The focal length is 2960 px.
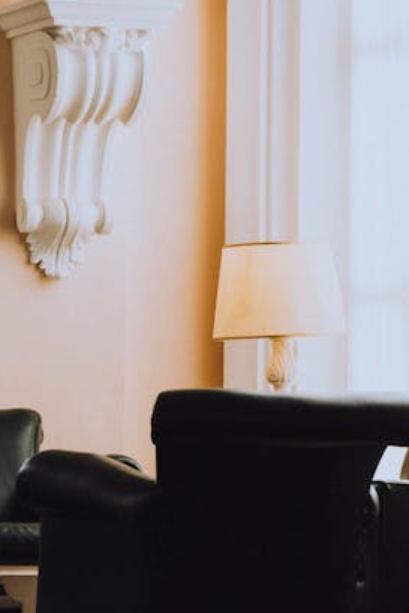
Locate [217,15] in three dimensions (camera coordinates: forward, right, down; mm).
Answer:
(11037, 50, -1085)

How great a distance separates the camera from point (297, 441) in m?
6.57

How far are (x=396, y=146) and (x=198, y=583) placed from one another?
377 cm

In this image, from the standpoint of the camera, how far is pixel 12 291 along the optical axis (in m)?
10.0

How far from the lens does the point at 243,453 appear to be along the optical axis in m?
6.57

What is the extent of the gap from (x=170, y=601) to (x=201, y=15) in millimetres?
4639

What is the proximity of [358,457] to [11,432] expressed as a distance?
2.75 meters

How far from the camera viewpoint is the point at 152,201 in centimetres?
1076

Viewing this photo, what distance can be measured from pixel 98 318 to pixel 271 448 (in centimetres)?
374

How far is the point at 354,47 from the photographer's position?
34.5 feet

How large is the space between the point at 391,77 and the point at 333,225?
23.3 inches

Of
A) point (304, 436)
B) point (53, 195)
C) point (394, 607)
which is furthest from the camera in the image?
point (53, 195)

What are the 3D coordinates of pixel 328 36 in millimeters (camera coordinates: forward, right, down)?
(10645, 448, -970)

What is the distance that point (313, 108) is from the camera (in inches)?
420

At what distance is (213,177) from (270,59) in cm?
52

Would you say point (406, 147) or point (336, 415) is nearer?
point (336, 415)

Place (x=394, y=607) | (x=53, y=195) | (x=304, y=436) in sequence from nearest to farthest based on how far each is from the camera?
(x=304, y=436), (x=394, y=607), (x=53, y=195)

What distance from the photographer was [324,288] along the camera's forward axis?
9.42m

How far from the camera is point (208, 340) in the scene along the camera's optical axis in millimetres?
10957

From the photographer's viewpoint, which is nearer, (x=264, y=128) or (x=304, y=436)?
(x=304, y=436)

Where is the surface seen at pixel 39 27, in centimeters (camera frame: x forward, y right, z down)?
(976, -54, -92)

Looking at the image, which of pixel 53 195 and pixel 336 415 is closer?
pixel 336 415

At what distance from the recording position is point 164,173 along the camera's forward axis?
10.8 metres
